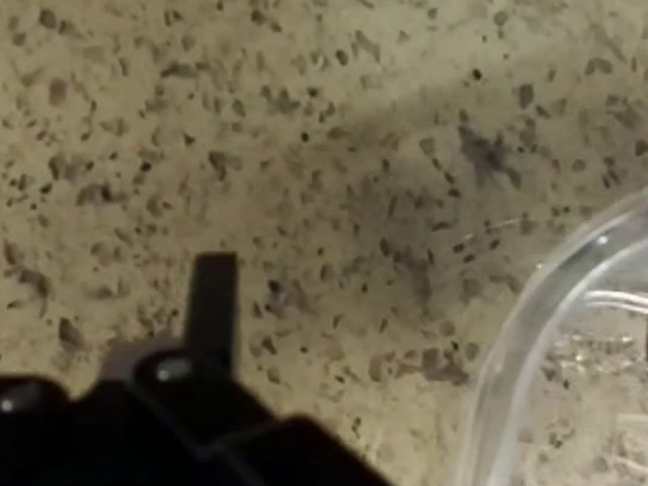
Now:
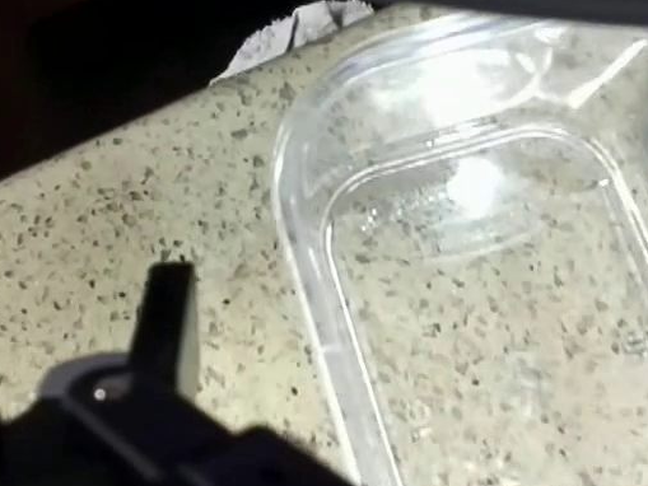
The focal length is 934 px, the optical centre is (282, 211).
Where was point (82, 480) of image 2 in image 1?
on the gripper
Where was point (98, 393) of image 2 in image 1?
on the gripper
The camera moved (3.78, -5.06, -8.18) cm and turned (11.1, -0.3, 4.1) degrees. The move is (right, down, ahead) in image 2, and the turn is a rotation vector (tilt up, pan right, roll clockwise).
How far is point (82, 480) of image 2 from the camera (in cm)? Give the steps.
Same point in image 1: it moves with the camera, so can't triangulate
Depth ≈ 11.2 cm
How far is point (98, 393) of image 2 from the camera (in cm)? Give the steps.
Same point in image 1: it moves with the camera, so can't triangulate
Depth ≈ 11.4 cm
